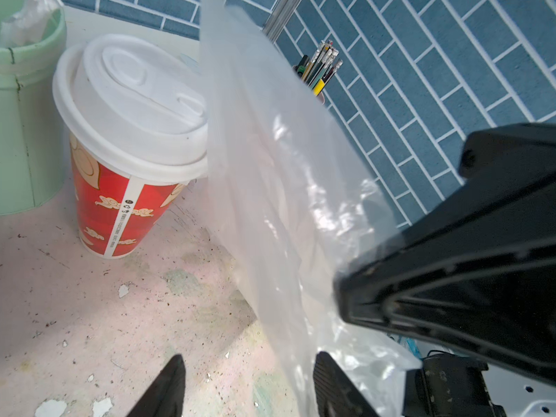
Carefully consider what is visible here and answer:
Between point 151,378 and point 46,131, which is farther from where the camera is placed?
point 151,378

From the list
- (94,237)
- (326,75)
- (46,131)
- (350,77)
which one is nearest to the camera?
(46,131)

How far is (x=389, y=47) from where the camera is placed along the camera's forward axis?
1.867ft

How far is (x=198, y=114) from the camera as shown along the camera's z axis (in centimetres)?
13.6

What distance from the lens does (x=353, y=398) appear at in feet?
0.222

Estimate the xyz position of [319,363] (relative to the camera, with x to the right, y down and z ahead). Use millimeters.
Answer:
(15, 54, 86)

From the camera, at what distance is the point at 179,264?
270 millimetres

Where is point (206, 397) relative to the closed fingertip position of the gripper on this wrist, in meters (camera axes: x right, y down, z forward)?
(-0.064, 0.130, 0.137)

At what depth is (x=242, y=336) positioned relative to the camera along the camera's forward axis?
0.937ft

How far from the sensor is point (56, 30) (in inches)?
5.03

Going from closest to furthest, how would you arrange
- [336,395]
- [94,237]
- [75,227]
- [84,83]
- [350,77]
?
[336,395] → [84,83] → [94,237] → [75,227] → [350,77]

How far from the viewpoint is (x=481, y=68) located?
19.84 inches

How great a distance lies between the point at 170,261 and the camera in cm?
26.5

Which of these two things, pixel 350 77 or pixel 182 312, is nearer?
pixel 182 312

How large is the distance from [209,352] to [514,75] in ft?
2.159

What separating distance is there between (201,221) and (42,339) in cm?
19.3

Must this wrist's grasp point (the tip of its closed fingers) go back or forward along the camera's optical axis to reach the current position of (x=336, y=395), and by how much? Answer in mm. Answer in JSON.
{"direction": "back", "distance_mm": 22}

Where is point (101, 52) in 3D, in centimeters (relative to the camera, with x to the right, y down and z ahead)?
(-8.8, -7.3, 11.1)

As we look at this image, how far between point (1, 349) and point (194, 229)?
0.199 m

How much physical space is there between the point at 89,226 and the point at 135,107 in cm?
12.2

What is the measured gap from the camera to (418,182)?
604mm

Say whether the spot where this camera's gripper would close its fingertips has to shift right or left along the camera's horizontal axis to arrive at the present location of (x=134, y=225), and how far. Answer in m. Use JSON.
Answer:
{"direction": "left", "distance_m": 0.102}

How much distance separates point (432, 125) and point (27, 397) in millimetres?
730

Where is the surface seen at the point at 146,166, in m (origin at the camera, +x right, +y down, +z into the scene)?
(-0.070, -0.020, 0.117)

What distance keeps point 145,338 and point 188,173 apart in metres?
0.182

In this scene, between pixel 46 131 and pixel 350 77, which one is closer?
pixel 46 131

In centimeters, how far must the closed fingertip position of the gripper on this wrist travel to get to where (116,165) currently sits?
10.8
